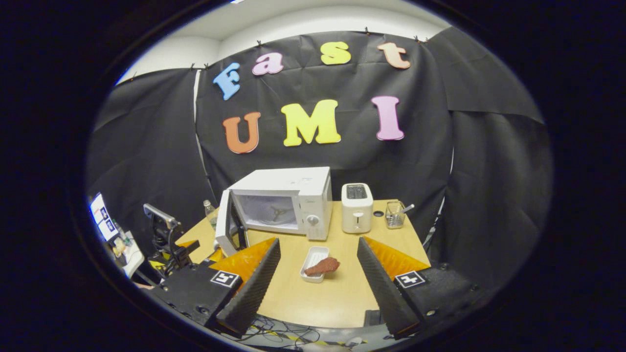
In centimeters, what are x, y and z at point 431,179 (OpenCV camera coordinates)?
(77.9, -1.1, 84.0)

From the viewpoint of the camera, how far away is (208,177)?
1.10 metres

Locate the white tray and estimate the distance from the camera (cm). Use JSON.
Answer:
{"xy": [313, 256], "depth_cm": 49.4}

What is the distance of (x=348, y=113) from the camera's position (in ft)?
2.75

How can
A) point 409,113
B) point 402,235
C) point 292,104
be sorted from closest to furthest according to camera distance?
point 402,235 → point 409,113 → point 292,104

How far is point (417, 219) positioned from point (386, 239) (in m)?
0.67

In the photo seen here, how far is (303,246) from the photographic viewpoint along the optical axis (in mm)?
562

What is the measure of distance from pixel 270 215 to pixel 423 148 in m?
0.98

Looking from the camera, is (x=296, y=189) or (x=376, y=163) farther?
(x=376, y=163)

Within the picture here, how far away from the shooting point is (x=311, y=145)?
951mm

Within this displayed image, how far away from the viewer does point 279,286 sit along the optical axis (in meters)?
0.38

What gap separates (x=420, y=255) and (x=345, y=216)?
0.35 m

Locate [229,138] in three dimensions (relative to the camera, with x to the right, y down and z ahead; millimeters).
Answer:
(-622, -349, 997)

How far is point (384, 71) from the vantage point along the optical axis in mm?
668

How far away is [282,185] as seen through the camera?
595mm

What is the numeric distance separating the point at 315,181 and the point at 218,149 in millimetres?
902

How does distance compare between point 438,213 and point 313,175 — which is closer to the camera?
point 313,175

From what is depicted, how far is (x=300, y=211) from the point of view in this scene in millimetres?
568
